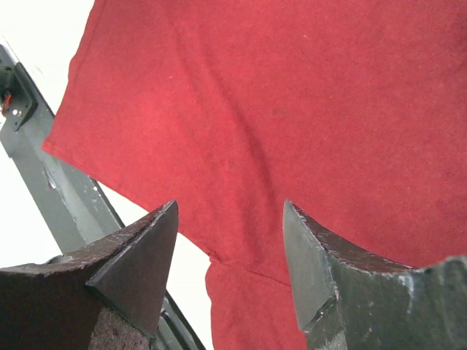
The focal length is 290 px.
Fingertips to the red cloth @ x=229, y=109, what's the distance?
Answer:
about 0.196m
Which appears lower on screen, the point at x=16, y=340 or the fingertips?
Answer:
the point at x=16, y=340
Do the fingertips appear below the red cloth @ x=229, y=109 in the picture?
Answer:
yes
